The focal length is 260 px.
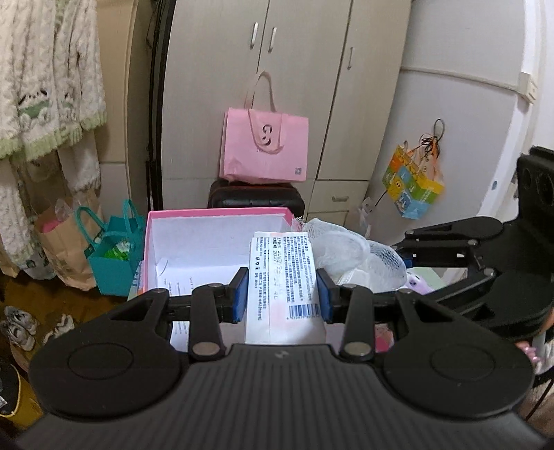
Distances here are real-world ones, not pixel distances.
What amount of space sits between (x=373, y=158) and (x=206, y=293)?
131.0cm

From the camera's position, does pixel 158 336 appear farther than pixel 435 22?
No

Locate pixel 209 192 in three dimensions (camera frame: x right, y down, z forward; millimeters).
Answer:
(-272, -80, 973)

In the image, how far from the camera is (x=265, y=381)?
0.154 ft

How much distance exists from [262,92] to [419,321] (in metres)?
0.986

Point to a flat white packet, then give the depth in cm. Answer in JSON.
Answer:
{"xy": [282, 277], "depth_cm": 14.5}

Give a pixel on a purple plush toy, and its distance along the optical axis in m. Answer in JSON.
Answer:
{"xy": [417, 282], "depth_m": 0.399}

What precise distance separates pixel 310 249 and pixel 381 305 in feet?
0.233

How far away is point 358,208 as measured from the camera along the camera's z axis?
4.425 feet

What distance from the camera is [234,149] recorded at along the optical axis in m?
0.883

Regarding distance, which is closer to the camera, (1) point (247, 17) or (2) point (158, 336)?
(2) point (158, 336)

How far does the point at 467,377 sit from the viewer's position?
38mm

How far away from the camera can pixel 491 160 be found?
652 millimetres

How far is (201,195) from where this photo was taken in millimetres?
1060

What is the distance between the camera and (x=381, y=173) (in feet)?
4.145

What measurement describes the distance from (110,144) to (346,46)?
108.5 centimetres

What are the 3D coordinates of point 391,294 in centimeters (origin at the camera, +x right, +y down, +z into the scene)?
(4.9, 3.5, 10.2)

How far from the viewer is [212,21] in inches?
27.78

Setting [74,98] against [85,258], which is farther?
[85,258]

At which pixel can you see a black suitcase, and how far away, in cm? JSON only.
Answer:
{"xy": [256, 197], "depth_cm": 92.4}
